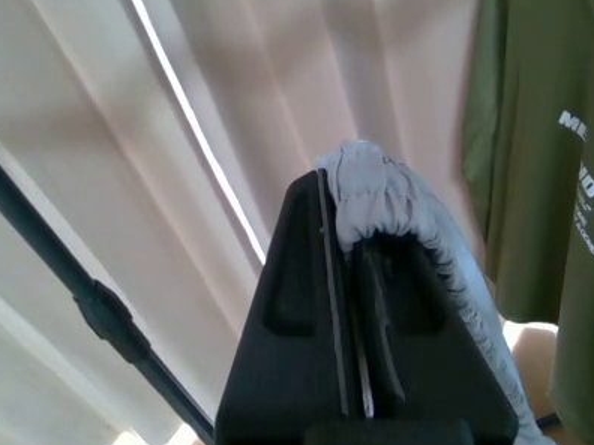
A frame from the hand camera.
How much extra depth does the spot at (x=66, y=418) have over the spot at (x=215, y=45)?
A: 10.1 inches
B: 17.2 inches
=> B
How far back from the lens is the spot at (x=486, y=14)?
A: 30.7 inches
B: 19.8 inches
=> B
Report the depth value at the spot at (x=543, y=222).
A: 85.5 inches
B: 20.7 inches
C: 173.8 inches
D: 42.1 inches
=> B
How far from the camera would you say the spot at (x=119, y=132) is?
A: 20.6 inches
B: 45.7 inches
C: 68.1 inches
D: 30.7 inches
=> A
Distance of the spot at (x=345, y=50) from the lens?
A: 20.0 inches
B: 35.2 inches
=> A
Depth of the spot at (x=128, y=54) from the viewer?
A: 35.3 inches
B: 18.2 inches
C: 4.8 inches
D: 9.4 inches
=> B
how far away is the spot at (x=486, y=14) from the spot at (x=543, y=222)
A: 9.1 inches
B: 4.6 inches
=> A
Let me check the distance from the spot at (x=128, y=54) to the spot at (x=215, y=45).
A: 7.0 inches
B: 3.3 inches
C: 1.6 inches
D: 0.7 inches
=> B
